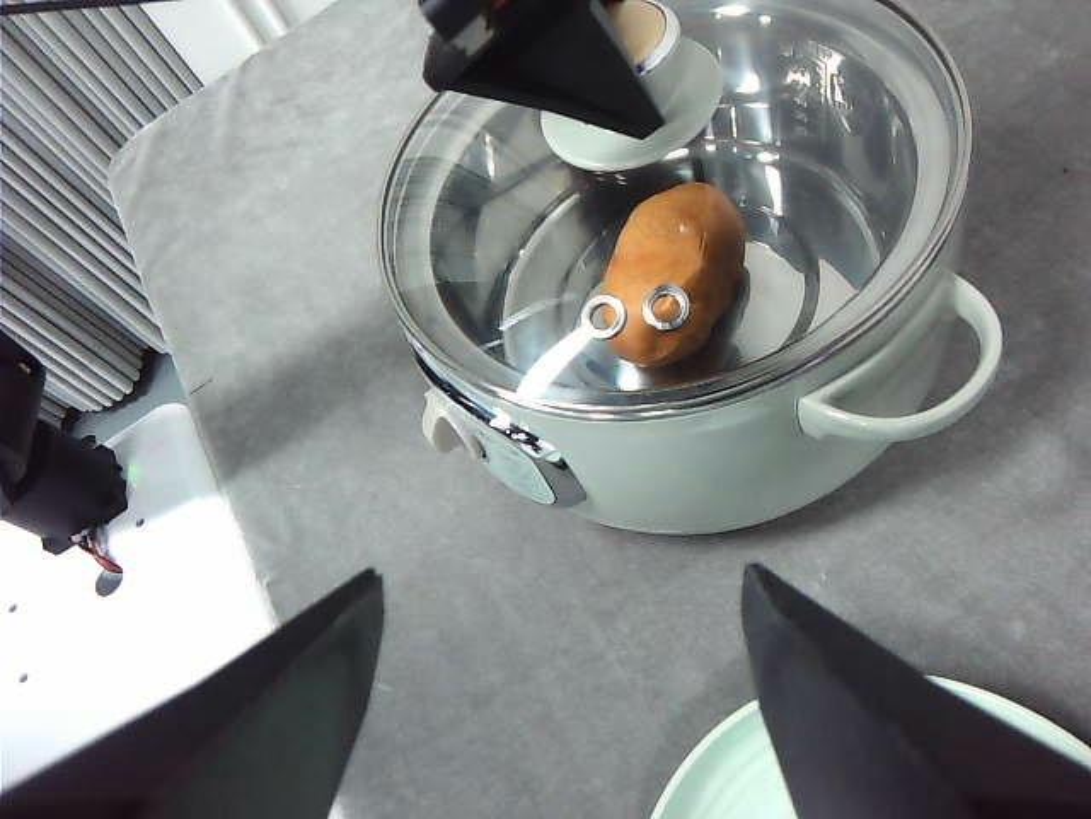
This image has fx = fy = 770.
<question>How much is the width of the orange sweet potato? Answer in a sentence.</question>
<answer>The breadth of the orange sweet potato is about 62 mm.</answer>
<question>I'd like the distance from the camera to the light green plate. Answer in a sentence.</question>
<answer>The depth of the light green plate is 316 mm.</answer>
